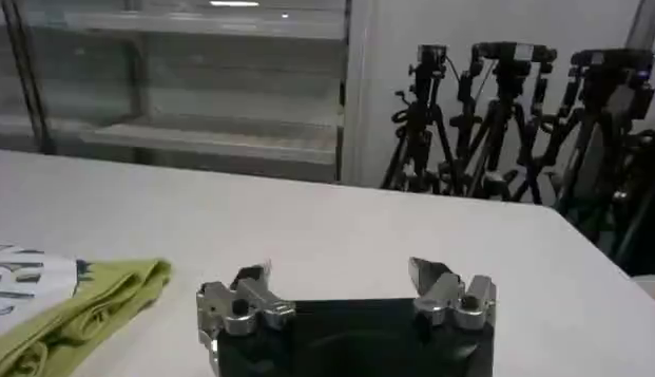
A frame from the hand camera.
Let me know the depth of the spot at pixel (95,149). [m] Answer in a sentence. I'd estimate 1.42 metres.
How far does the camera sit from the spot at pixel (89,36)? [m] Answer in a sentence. It's about 1.29 metres away.
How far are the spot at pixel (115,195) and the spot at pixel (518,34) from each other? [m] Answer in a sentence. I'd say 1.52 metres.
